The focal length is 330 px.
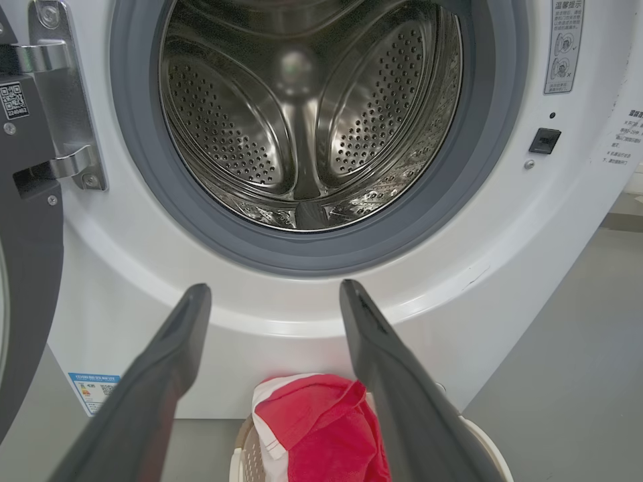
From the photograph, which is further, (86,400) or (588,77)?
(86,400)

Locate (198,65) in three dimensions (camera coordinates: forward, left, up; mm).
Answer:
(453, 179, 258)

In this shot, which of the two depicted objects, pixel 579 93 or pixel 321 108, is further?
pixel 321 108

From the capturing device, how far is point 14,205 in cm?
17.7

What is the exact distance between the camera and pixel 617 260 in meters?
1.102

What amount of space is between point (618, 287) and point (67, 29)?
128.6 cm

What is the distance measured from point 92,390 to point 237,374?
19.3 centimetres

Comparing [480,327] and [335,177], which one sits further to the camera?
[335,177]

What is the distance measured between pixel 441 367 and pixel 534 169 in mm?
276

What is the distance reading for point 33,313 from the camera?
0.209 metres

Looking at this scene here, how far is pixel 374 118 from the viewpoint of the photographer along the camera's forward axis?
0.542 metres

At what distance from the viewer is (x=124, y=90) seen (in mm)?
216

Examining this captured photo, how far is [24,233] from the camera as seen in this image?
18.8 cm

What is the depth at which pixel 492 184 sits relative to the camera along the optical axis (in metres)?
0.318

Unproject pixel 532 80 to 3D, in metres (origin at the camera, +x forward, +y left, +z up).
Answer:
(0.265, -0.163, 0.125)

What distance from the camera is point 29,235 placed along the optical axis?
193 millimetres

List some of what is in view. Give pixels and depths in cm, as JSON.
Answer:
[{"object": "door", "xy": [28, 267], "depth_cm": 19.7}]

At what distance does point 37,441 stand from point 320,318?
0.441 meters
